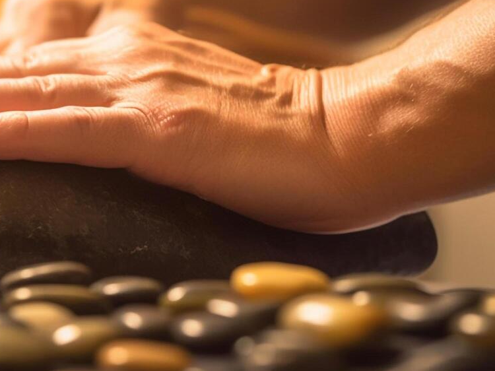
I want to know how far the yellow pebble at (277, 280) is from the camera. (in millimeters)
Looks like 414 millimeters.
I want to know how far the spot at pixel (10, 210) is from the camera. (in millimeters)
Looks like 516 millimeters.
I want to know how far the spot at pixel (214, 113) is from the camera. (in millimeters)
Looks like 549 millimeters.
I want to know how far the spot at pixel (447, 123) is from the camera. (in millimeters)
Looks like 529 millimeters.
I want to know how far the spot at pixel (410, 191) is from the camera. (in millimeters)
Looks like 537 millimeters.
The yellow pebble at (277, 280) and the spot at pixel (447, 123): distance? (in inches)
~6.0 inches
